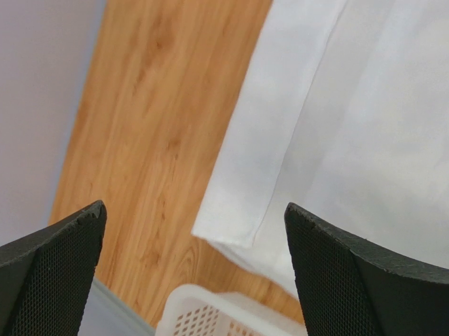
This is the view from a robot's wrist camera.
Query: Say whether the arm needs to shift left or right to align with the white cloth seen at (382, 163).
Options: left | right
Result: right
Query: Estimate depth: the white cloth seen at (382, 163).
Options: 14.9 centimeters | 156.0 centimeters | 32.5 centimeters | 71.2 centimeters
Result: 32.5 centimeters
